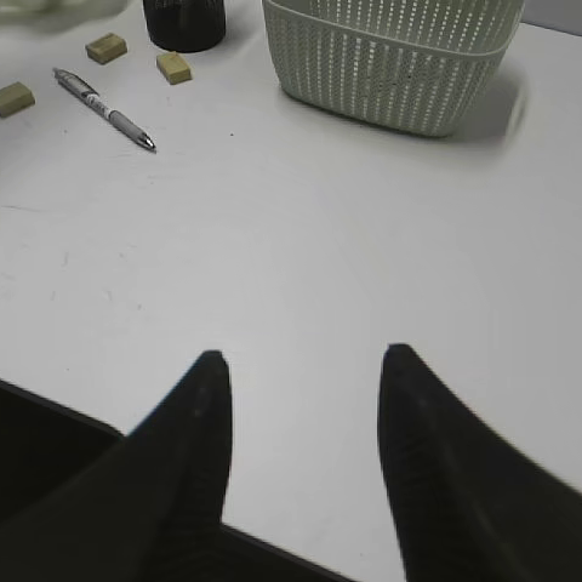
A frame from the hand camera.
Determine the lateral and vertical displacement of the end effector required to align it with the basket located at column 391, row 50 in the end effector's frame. Right 7.0 centimeters, up 3.7 centimeters
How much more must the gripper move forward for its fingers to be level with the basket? 37.8 centimeters
